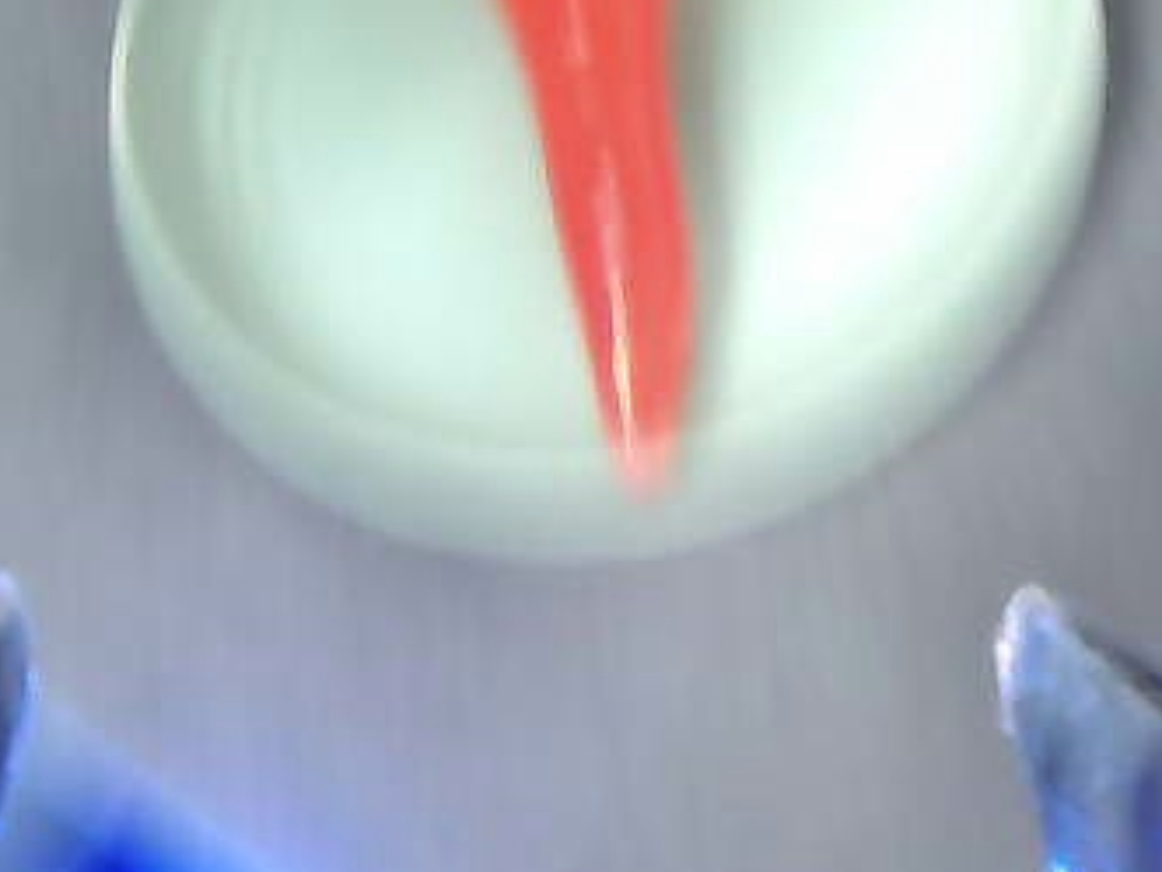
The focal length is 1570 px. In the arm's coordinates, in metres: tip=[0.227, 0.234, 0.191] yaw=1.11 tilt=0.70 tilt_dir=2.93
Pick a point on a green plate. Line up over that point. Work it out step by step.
Green plate: pixel (890, 29)
Where the gripper would land: (706, 748)
Offset right in the image ≈ 0.042 m
Offset up in the image ≈ 0.141 m
Image right, in the arm's axes = (cos(yaw), sin(yaw)) = (cos(1.11), sin(1.11)) = (0.445, 0.896)
Image up, in the arm's axes = (-sin(yaw), cos(yaw)) = (-0.896, 0.445)
Move = offset right × image right + offset up × image up = 0.042 × (0.445, 0.896) + 0.141 × (-0.896, 0.445) = (-0.108, 0.100) m
Target = tip + move = (0.227, 0.234) + (-0.108, 0.100) = (0.119, 0.334) m
Length of the move = √((-0.108)² + 0.100²) = 0.147 m
Lined up to begin with (within 0.02 m)? 0.147 ≥ 0.02, so no
